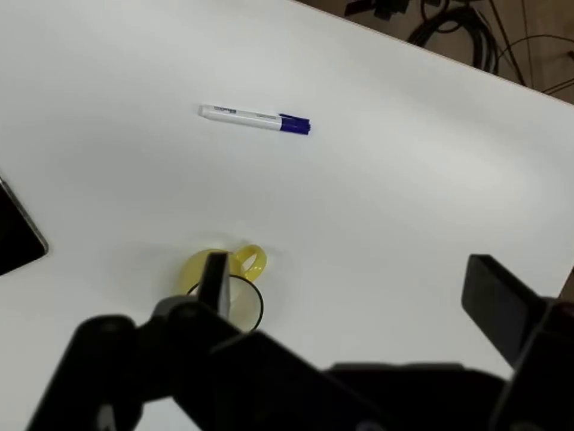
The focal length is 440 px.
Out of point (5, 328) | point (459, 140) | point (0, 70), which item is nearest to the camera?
point (0, 70)

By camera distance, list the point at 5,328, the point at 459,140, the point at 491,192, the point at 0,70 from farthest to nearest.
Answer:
the point at 491,192 → the point at 459,140 → the point at 5,328 → the point at 0,70

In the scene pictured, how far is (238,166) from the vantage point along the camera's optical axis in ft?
1.761

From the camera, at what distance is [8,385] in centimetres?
54.9

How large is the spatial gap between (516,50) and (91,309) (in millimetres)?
1513

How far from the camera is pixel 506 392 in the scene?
80mm

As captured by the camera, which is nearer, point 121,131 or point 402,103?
point 121,131

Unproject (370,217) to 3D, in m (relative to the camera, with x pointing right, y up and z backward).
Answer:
(0.115, -0.003, -0.614)

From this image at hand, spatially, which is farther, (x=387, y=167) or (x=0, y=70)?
(x=387, y=167)

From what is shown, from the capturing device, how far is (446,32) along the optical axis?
139.2 cm

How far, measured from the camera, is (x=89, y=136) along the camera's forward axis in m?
0.477

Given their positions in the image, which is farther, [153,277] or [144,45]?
[153,277]

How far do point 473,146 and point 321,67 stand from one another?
251mm

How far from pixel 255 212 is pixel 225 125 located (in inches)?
4.62

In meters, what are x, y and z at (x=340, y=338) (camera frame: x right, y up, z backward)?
(0.081, -0.188, -0.673)

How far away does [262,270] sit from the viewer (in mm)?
539

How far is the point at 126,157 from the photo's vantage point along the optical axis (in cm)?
49.6

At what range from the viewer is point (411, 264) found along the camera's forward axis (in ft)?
2.168

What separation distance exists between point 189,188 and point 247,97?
12.9 centimetres

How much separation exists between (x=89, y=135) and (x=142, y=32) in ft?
0.410

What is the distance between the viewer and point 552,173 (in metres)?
0.674

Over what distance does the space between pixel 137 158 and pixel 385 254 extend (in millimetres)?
366

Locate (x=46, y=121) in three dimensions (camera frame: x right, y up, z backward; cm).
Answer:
(-25.8, 10.1, -46.0)
